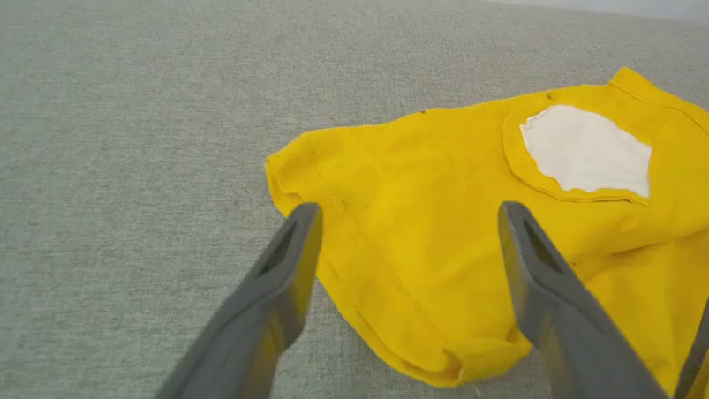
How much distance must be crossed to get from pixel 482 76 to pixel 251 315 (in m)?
0.225

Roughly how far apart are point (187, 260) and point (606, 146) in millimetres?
192

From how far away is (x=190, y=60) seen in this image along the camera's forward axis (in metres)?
0.257

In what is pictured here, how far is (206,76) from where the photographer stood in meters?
0.245

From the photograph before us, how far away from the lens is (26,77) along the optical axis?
0.244m

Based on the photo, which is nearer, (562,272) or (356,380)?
(562,272)

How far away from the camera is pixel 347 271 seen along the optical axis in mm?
162

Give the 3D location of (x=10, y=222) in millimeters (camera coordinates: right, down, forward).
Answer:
(-128, 8, 184)

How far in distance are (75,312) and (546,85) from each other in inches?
9.94

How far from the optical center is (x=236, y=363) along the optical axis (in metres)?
0.070

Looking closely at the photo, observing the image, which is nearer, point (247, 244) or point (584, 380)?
point (584, 380)

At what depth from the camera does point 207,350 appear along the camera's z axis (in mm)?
72

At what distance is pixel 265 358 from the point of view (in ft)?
0.252

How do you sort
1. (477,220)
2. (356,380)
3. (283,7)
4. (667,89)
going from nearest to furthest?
1. (356,380)
2. (477,220)
3. (667,89)
4. (283,7)

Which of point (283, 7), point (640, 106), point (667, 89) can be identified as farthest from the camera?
point (283, 7)

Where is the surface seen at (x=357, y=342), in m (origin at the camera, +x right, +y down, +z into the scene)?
(0.001, 0.047, 0.154)

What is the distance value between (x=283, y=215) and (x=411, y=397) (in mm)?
83

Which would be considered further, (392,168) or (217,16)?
(217,16)

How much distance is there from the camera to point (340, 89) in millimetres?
241

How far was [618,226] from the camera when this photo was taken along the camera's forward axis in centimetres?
15.4

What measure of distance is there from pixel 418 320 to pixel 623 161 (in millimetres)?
131

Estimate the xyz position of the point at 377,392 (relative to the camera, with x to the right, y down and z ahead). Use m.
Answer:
(0.008, 0.061, 0.146)

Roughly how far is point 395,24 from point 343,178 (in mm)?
170
